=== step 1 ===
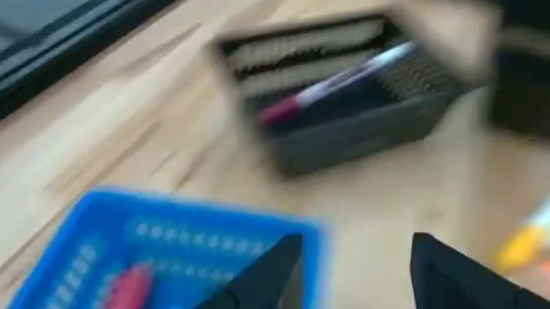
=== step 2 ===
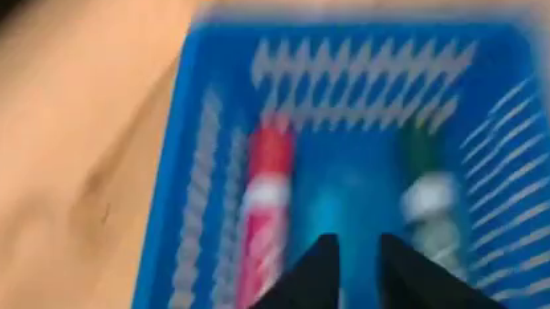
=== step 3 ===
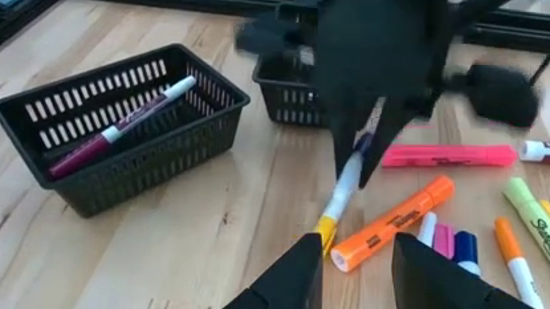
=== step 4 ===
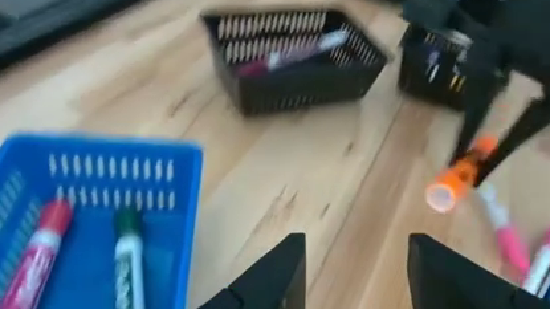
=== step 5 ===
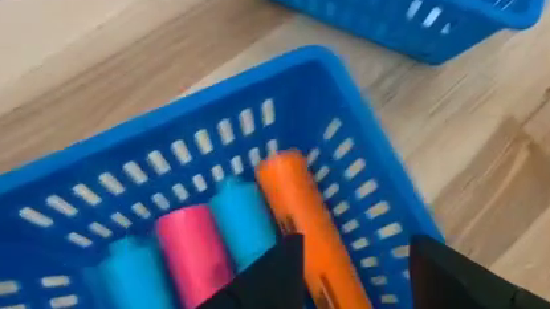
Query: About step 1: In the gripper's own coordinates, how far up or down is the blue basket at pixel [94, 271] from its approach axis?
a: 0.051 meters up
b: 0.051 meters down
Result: b
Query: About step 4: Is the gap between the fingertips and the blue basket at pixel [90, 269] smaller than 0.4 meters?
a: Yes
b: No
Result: a
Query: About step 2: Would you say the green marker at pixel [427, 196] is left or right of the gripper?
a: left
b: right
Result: b
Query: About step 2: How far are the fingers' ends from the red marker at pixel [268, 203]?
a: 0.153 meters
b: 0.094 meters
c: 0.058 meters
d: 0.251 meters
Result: c
